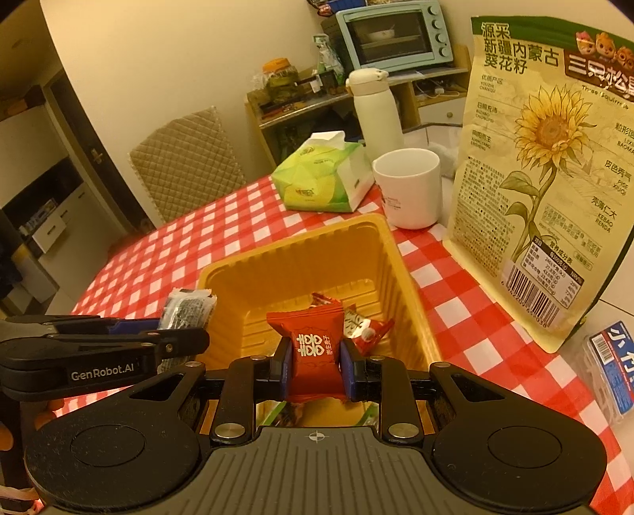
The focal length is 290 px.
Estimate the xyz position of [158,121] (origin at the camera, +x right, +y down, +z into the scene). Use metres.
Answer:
(-0.737, -0.711, 1.106)

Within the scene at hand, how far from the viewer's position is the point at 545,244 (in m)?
0.186

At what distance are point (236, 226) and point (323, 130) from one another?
924mm

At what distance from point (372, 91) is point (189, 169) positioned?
38.20 inches

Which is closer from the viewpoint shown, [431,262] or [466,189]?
[466,189]

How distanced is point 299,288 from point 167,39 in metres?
1.356

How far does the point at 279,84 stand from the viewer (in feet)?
3.331

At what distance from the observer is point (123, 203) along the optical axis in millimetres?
2754

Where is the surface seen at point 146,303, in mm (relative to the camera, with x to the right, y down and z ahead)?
(-299, 52, 457)

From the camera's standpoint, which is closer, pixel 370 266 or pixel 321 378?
pixel 321 378

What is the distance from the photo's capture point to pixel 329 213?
0.456 m

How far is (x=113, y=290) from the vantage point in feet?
1.790

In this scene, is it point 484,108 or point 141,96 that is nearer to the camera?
point 484,108

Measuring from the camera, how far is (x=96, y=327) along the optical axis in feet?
0.578

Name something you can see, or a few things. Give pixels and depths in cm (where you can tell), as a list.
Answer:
- blue-white box [612,369]
- seed packet [188,309]: 20.5 cm
- red candy packet [313,345]: 12.3 cm

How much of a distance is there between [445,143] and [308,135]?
3.018ft

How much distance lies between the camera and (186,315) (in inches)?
7.99

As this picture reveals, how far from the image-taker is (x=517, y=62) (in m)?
0.154
